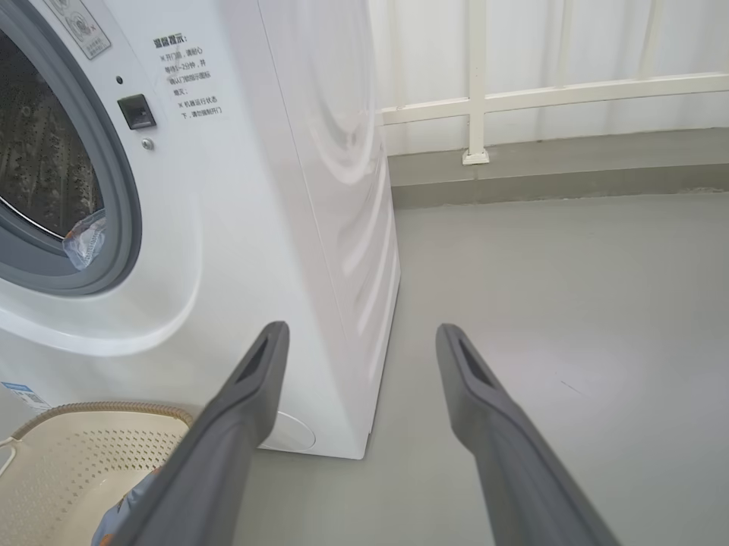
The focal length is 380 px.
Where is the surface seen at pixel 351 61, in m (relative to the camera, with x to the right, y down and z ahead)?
(-0.014, -0.238, 0.419)

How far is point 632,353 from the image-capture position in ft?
1.83

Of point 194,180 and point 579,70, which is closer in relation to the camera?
point 194,180

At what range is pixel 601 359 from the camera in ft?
1.83

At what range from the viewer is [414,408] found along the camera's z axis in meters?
0.54

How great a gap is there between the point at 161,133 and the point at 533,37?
0.97 metres

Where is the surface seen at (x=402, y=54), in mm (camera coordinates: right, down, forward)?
(97, -566, 968)

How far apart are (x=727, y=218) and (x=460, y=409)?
101.9 cm

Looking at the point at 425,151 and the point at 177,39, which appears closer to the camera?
the point at 177,39

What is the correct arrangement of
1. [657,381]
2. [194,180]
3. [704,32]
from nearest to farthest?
[194,180]
[657,381]
[704,32]

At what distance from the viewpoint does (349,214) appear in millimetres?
413

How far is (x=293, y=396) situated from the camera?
15.68 inches

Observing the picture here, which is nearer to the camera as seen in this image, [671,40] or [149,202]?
[149,202]

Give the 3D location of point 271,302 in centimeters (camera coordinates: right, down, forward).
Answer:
(-7.9, 2.5, 31.8)

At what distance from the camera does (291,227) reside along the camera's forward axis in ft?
0.92

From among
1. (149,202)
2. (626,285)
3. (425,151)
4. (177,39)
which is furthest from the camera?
(425,151)

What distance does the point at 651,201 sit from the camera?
880mm

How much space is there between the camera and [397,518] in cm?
43.0

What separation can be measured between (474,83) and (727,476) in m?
0.88

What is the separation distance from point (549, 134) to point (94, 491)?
1.33 meters

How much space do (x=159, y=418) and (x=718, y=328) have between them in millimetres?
801

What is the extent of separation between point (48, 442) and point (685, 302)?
97.5cm

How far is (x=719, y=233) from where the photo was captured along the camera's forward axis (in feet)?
2.44
